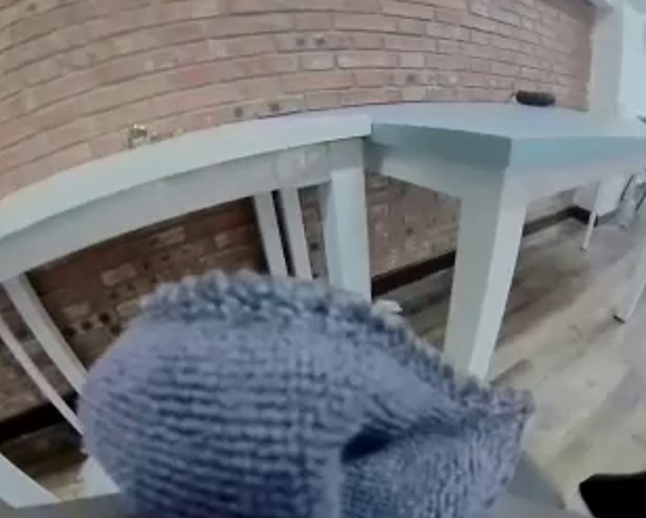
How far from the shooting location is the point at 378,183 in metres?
1.182

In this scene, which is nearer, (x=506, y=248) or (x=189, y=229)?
(x=506, y=248)

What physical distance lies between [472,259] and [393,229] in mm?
970

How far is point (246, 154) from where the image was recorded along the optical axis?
346mm

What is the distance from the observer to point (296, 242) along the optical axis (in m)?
1.026

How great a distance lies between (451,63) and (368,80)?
1.308ft

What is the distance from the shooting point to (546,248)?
159.9 centimetres

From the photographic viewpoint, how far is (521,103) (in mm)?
1127

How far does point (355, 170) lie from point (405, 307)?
0.956m

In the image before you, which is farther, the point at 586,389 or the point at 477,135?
the point at 586,389

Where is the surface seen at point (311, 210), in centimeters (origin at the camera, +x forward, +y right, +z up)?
(109.2, -3.9, 16.6)

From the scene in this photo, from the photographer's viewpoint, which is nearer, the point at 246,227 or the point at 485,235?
the point at 485,235

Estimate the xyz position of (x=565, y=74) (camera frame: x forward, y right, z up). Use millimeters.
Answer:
(1431, 1328, 1077)

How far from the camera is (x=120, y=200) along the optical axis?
12.43 inches

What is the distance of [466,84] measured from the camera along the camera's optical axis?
118.0cm

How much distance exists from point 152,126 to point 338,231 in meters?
0.674

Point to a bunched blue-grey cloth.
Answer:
(290, 445)

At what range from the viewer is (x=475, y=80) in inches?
46.96
